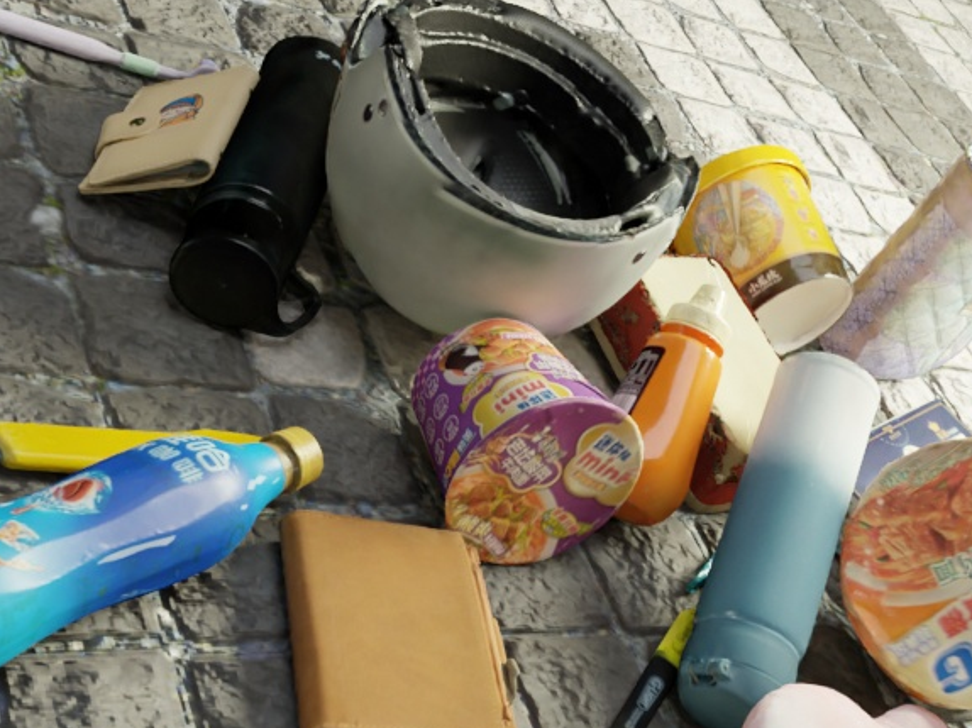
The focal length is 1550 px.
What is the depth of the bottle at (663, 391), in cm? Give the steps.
Edges: (704, 285), (644, 526)
Physical size across the view ≈ 14.5 cm
Apparent size = √((704 − 644)² + (526 − 285)²) = 248 px
Depth = focal length × physical size ÷ apparent size = 1550 × 14.5 ÷ 248 = 90.6 cm
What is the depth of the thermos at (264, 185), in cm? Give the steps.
Edges: (295, 35), (268, 336)
Physical size across the view ≈ 18.2 cm
Apparent size = √((295 − 268)² + (336 − 35)²) = 302 px
Depth = focal length × physical size ÷ apparent size = 1550 × 18.2 ÷ 302 = 93.4 cm
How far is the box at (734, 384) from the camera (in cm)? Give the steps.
Edges: (617, 302), (728, 507)
Physical size across the view ≈ 14.8 cm
Apparent size = √((728 − 617)² + (507 − 302)²) = 233 px
Depth = focal length × physical size ÷ apparent size = 1550 × 14.8 ÷ 233 = 98.5 cm
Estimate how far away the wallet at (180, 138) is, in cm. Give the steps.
Edges: (80, 191), (257, 69)
Physical size across the view ≈ 12.5 cm
Apparent size = √((257 − 80)² + (191 − 69)²) = 215 px
Depth = focal length × physical size ÷ apparent size = 1550 × 12.5 ÷ 215 = 90.1 cm
